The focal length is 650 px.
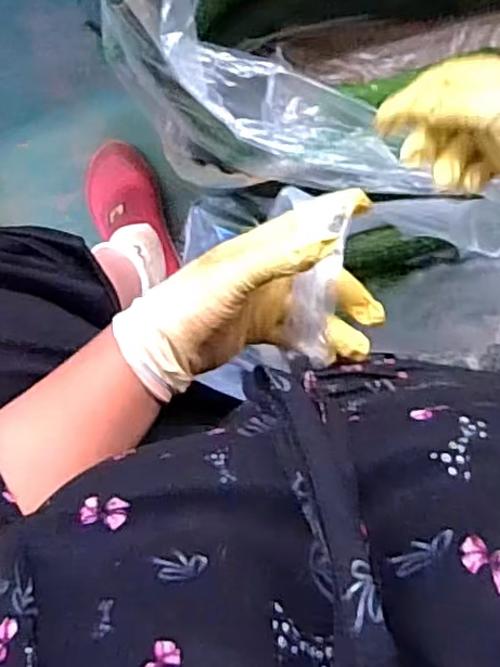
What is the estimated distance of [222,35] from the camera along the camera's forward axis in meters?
0.610

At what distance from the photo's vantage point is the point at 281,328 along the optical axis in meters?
0.425

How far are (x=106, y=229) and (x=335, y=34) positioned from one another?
347mm

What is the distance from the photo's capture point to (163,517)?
0.765ft

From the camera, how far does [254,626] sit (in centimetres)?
21.3

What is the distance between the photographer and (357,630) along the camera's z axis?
18.3 cm

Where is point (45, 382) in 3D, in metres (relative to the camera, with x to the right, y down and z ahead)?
(-0.122, 0.027, 0.379)

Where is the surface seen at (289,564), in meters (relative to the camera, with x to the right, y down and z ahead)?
(0.010, 0.069, 0.222)

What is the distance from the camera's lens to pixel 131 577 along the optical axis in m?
0.223

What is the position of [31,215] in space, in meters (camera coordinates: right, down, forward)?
(-0.291, -0.159, 0.820)

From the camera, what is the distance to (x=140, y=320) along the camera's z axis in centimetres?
37.6

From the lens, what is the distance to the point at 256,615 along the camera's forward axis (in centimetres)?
21.5

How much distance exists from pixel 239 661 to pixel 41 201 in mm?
728

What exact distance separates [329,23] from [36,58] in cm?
40.4

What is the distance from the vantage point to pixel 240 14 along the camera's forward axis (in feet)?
1.953

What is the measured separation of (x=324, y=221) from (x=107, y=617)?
0.865ft

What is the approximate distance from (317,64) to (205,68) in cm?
15.4
